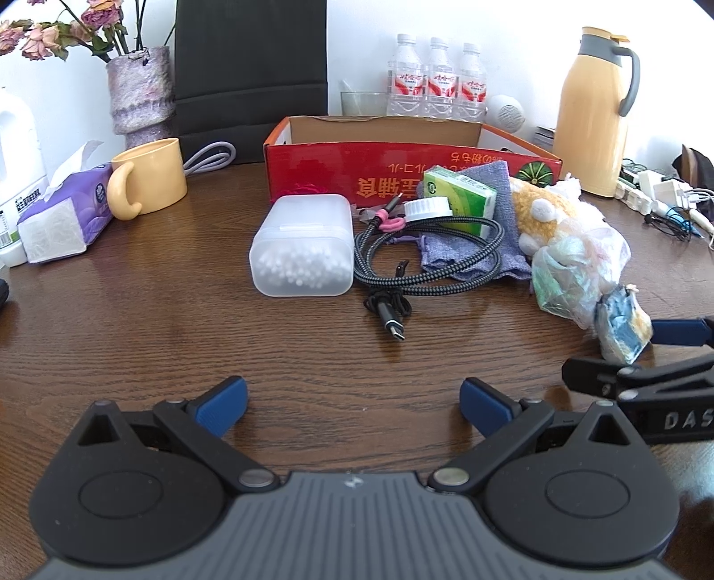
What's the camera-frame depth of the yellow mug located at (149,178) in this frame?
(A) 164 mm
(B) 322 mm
B
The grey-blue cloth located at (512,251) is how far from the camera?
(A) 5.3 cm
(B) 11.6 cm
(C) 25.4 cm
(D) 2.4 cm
C
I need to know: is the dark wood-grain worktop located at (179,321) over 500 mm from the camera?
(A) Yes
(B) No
B
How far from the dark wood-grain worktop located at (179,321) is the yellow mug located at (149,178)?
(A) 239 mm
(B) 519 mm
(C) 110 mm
A
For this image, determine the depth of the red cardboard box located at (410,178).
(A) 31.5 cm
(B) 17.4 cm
A
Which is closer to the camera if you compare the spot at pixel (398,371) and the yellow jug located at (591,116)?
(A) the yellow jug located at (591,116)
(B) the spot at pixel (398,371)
B
